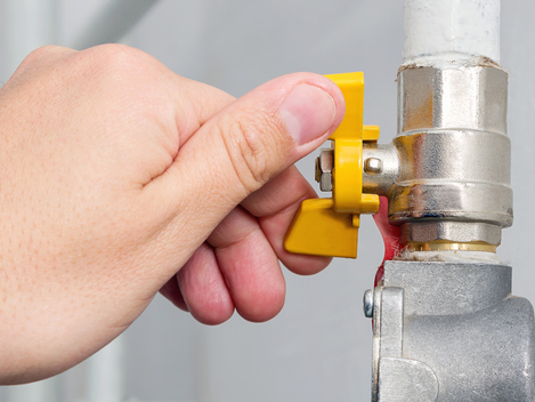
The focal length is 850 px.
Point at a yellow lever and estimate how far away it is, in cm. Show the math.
Pixel: (346, 186)
Edges: (321, 255), (362, 74)
Apparent size = sqrt((362 - 321)^2 + (255 - 74)^2) = 186 px
True size ≈ 5.3 cm
Distance = focal length * true size / apparent size = 850 * 5.3 / 186 = 24.2 cm
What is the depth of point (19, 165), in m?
0.228
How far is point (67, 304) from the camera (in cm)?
23.3
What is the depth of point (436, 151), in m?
0.223
